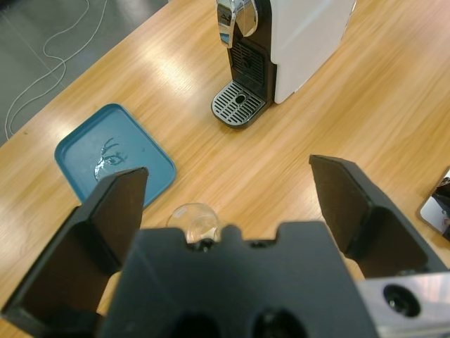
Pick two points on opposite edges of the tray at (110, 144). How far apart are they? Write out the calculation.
Physical span ≈ 17.0 cm
Edge pixels: (78, 196), (147, 134)
Span in pixels = √((147 - 78)² + (196 - 134)²) = 93 px
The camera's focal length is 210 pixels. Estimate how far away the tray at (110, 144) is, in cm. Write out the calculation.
Distance = focal length × physical span / span in pixels = 210 × 17.0 / 93 = 38.4 cm
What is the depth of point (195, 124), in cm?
40.3
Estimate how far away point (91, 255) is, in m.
0.08
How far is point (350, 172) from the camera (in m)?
0.09
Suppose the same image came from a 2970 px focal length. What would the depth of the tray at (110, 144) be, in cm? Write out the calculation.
Distance = focal length × physical span / span in pixels = 2970 × 17.0 / 93 = 542.9 cm
